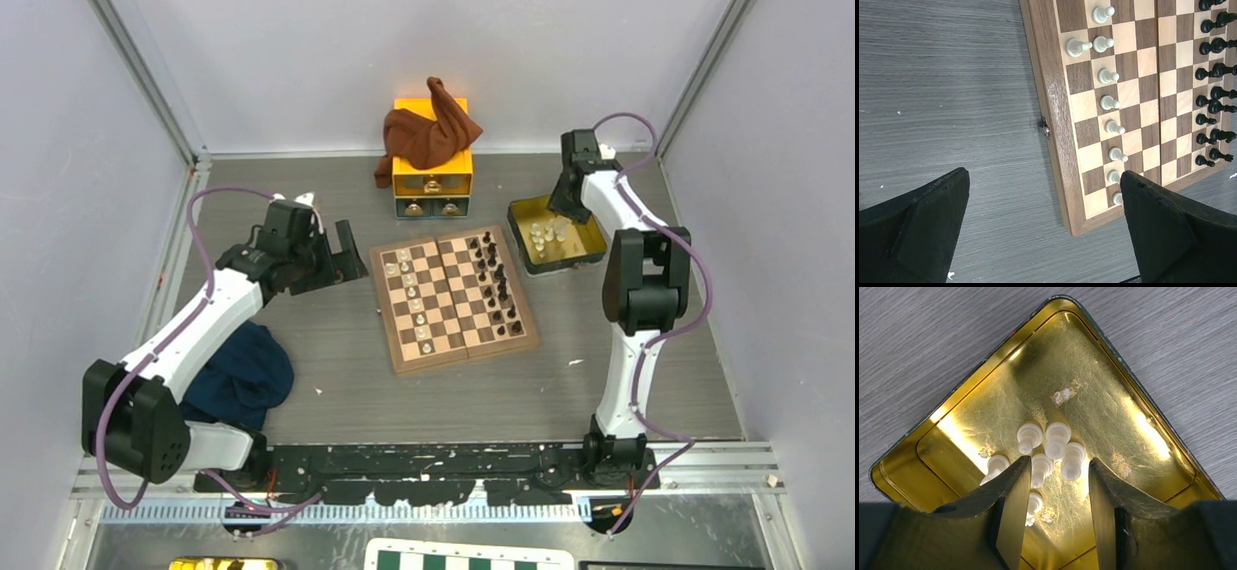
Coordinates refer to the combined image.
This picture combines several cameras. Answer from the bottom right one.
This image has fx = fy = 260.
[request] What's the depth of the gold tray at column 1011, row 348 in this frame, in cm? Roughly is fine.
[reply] 19
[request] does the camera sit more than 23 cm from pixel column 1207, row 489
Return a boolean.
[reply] False
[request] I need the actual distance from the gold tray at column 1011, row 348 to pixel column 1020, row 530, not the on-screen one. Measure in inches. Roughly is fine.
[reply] 5
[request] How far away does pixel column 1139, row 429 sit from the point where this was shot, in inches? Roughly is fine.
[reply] 8
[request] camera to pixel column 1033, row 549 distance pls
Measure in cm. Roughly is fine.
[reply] 23
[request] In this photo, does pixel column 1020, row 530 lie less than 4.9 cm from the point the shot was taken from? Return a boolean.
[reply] False
